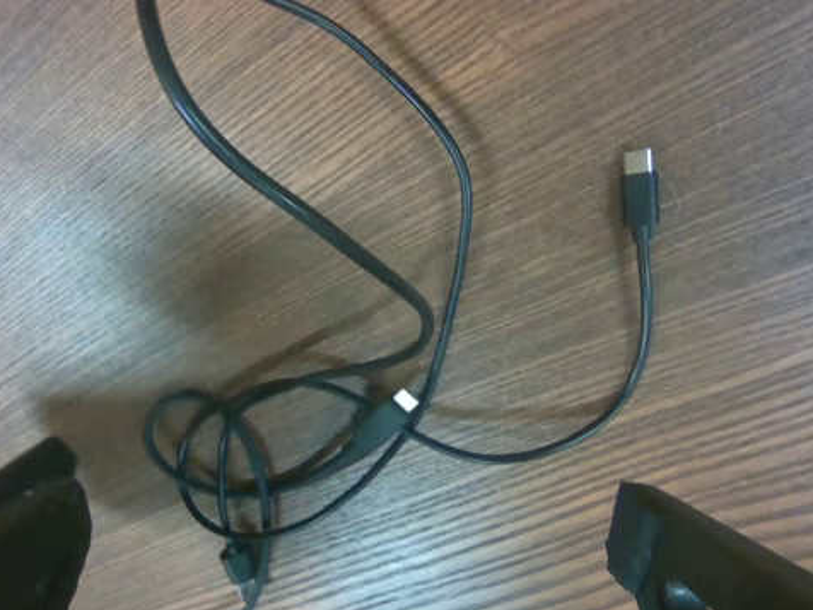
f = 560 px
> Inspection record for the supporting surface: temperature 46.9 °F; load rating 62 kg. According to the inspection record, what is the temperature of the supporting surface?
The recorded temperature of the supporting surface is 46.9 °F.
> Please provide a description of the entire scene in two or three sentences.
Black cables with small metal-tipped connectors lie on a brown surface, with loops tangled together at the lower left. One connector end extends separately toward the right side. Dark gripper fingers are visible at the lower left and lower right corners.
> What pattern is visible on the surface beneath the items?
The surface displays a streaked, wood-like grain of fine dark and light lines.
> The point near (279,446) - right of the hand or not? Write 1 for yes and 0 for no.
0
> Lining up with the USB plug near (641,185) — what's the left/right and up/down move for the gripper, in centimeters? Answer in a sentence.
I'd say 8.6 cm right and 3.5 cm up.
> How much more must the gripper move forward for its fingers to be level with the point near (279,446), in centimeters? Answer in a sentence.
That'd be 11.5 cm.
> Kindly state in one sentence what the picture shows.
The picture shows partly tangled black cables on a brown surface, between two dark gripper fingers.
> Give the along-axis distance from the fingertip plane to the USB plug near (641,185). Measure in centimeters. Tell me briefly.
9.8 cm in the pointing direction.
